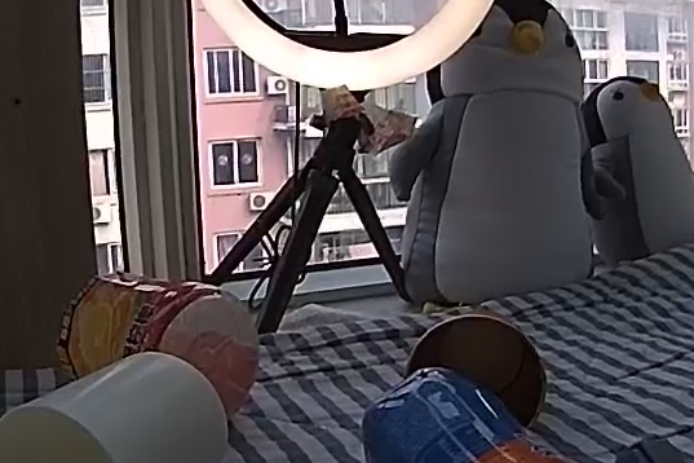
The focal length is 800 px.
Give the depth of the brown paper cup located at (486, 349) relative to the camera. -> 40.2 cm
